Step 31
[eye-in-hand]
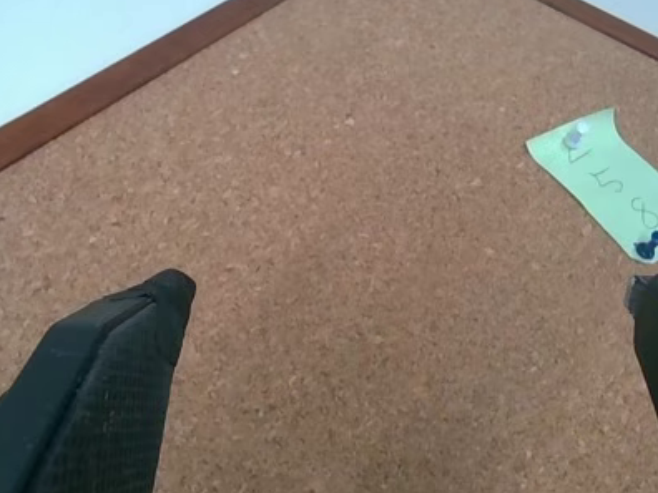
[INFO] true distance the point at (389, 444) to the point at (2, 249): 14.5 cm
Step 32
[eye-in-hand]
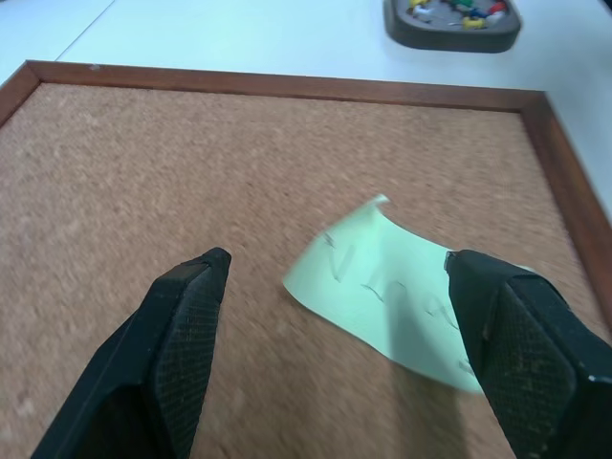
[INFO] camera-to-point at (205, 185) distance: 16.2 cm
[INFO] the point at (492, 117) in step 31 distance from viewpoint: 29.9 cm
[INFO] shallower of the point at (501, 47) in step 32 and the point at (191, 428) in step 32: The point at (191, 428) in step 32
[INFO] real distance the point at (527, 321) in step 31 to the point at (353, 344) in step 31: 6.5 cm
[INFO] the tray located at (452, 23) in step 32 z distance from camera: 25.4 cm
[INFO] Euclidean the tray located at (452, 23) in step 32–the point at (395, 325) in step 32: 22.7 cm
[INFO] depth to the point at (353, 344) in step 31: 22.0 cm
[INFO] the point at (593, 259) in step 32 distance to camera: 14.0 cm
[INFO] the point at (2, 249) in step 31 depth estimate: 22.7 cm
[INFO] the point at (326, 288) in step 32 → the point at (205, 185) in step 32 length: 7.0 cm
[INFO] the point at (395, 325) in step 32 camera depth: 12.4 cm
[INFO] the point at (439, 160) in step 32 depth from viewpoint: 17.4 cm
